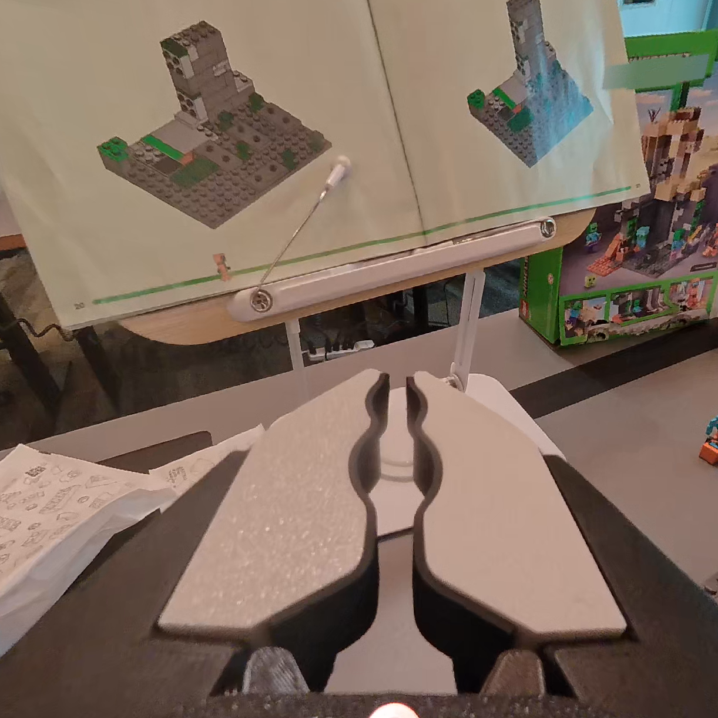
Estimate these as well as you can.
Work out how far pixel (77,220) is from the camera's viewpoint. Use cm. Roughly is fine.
~24cm
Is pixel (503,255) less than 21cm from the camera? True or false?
false
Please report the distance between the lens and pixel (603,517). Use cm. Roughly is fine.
~8cm
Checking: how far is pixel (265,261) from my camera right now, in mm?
~266mm
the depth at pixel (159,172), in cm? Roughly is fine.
~25cm
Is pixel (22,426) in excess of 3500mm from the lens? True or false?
false
